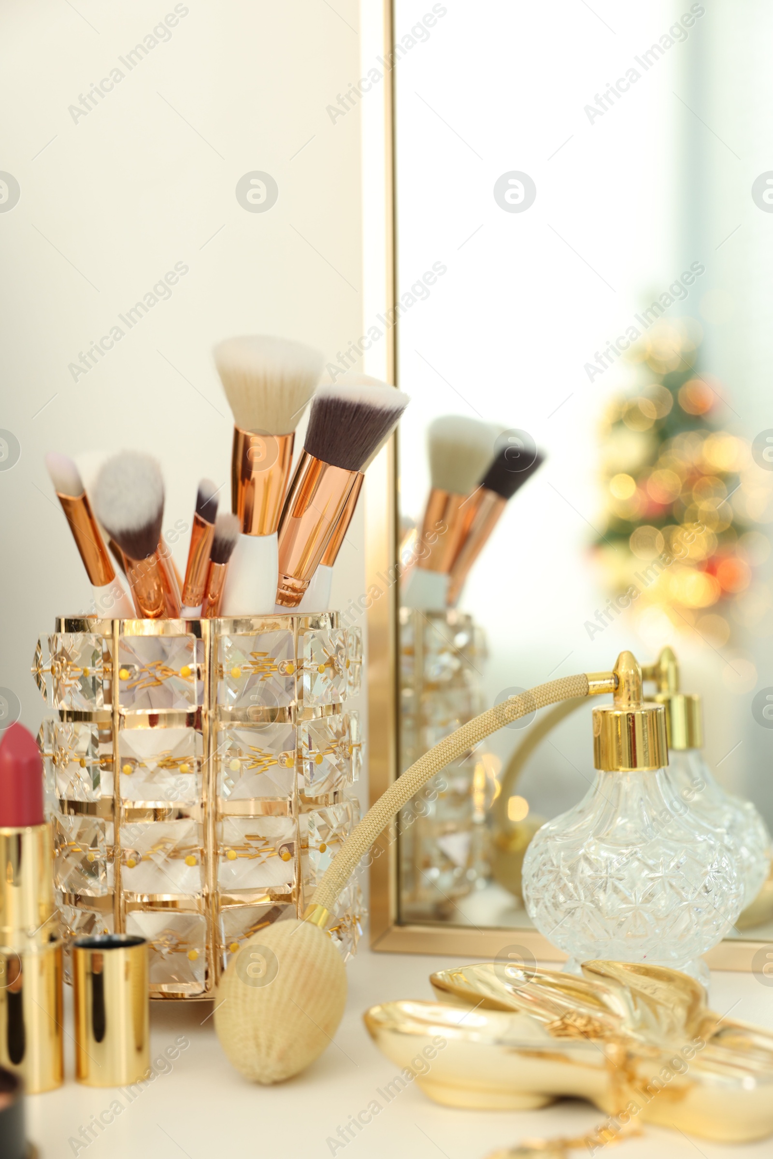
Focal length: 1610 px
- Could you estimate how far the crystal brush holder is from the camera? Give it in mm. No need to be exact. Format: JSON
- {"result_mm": 497}
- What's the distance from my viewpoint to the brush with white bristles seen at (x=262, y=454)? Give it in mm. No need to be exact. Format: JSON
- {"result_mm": 509}
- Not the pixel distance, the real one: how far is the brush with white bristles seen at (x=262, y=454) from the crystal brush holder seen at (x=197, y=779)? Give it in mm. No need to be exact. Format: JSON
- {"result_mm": 104}
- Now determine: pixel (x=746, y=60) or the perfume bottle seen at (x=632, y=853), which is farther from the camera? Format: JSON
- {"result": "pixel (x=746, y=60)"}
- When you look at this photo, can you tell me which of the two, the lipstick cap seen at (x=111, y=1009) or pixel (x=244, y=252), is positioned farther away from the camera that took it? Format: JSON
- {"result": "pixel (x=244, y=252)"}
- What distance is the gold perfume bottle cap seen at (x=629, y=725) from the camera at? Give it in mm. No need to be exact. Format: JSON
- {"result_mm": 508}
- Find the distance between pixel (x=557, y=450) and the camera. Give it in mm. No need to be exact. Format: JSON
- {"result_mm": 605}
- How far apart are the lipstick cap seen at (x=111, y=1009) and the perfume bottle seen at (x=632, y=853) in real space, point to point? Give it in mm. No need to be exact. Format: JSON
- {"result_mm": 166}
